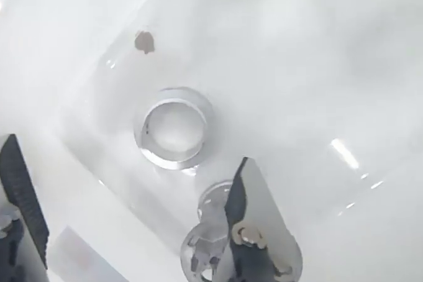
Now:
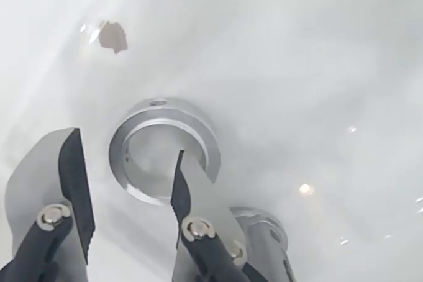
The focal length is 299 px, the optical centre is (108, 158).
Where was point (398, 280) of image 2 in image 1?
[366, 255]
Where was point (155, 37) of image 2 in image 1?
[173, 43]
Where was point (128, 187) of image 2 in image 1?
[146, 150]
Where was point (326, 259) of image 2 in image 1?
[302, 230]
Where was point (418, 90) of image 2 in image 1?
[363, 88]
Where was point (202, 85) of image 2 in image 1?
[204, 78]
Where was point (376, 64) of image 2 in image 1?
[328, 68]
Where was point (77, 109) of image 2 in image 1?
[114, 92]
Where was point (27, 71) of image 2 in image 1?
[80, 63]
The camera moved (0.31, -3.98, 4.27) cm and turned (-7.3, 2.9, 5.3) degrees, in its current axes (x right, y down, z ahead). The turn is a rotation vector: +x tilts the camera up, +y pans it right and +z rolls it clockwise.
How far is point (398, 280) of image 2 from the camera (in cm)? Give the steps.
Match in image 1: (366, 255)
Lens distortion: too large to triangulate
Depth by eye ≈ 13.9 cm
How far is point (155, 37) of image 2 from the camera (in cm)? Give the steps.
Match in image 1: (173, 43)
Lens distortion: small
Corrected for the turn = (173, 43) rotated by (7.3, -2.9, -5.3) degrees = (148, -7)
Disparity in y = -7 - 37 = -44 px
Pixels from centre = -7 - 158 = -165 px
Depth = (focal length · move down - pixels from centre · move ahead) / disparity = (299 · (-3.98) - (-165) · 4.27) / (-44) = (-1190.02 - (-704.55)) / (-44) = -485.47 / (-44) = 11.0 cm
